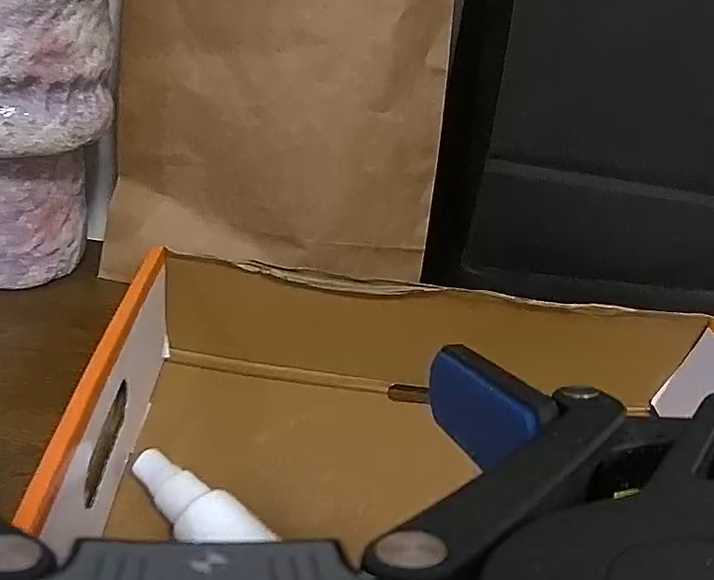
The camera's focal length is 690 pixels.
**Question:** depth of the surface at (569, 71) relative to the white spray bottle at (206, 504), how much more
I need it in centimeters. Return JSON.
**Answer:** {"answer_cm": 11.4}

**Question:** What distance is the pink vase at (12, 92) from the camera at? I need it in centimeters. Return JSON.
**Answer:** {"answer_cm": 32.9}

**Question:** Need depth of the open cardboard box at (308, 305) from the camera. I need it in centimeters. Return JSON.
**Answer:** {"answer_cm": 36.2}

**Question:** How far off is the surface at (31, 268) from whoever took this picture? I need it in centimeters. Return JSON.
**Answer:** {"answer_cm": 39.6}

